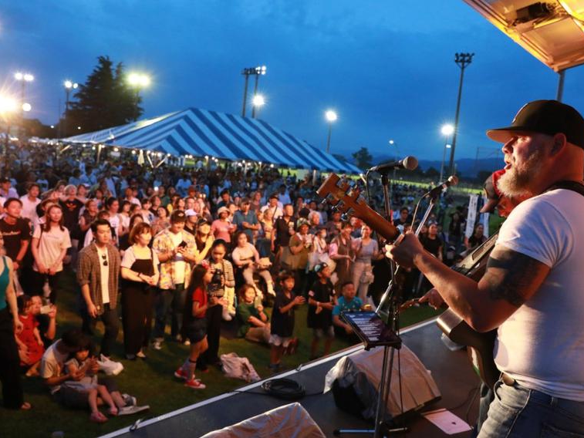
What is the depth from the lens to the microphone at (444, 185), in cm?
251.2
